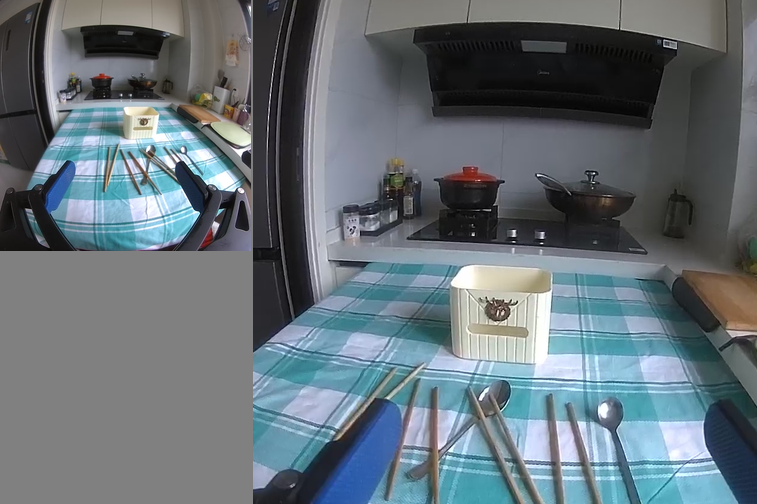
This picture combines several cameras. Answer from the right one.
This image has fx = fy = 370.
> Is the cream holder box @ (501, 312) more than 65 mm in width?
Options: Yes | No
Yes
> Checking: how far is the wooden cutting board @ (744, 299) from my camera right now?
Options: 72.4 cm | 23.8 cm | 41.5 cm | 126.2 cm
72.4 cm
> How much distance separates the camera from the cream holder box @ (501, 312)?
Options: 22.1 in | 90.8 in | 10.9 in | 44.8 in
22.1 in
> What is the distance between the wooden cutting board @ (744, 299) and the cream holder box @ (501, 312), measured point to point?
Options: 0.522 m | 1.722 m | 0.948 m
0.522 m
